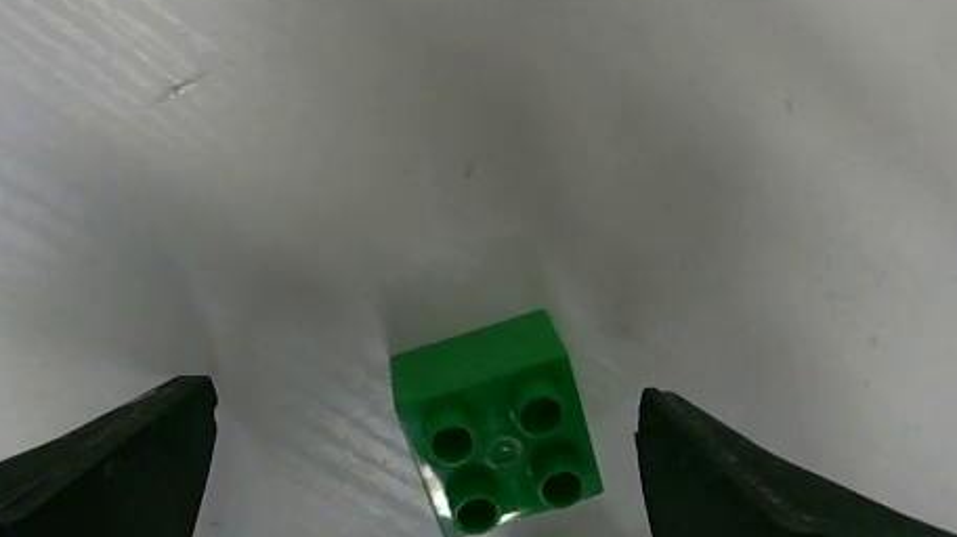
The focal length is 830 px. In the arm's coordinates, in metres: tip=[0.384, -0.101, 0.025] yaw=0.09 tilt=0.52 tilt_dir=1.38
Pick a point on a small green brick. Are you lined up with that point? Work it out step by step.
Small green brick: pixel (487, 397)
Where the gripper would land: (419, 403)
Gap right in the image ≈ 0.011 m
Gap up in the image ≈ 0.003 m
Image right, in the arm's axes = (cos(yaw), sin(yaw)) = (cos(0.09), sin(0.09)) = (0.996, 0.090)
Image up, in the arm's axes = (-sin(yaw), cos(yaw)) = (-0.090, 0.996)
Move = gap right × image right + gap up × image up = 0.011 × (0.996, 0.090) + 0.003 × (-0.090, 0.996) = (0.011, 0.004) m
New position = tip + move = (0.384, -0.101) + (0.011, 0.004) = (0.395, -0.097) m
Length of the move = √(0.011² + 0.004²) = 0.012 m
Lined up (within 0.02 m)? 0.012 < 0.02, so yes
